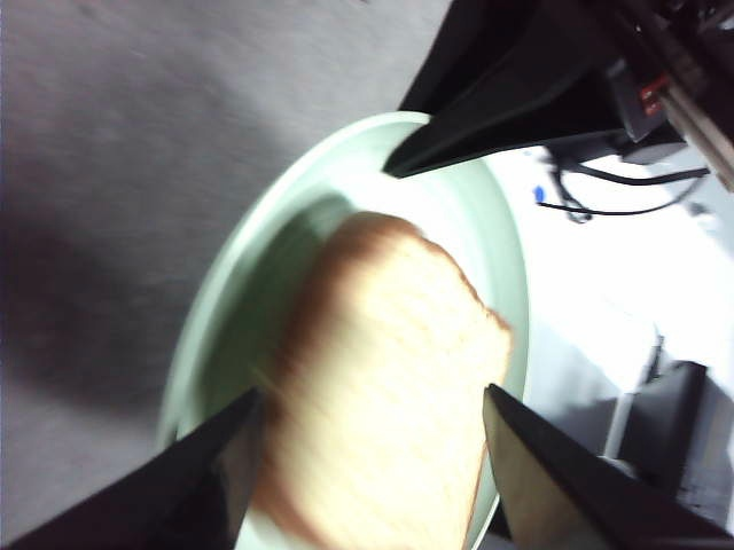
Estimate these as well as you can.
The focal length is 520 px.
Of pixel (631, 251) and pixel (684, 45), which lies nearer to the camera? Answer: pixel (684, 45)
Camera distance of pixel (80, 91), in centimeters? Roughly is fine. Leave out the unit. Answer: 28
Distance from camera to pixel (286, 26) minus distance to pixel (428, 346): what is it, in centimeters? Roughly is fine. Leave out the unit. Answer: 19
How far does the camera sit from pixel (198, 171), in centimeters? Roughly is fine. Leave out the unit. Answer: 31
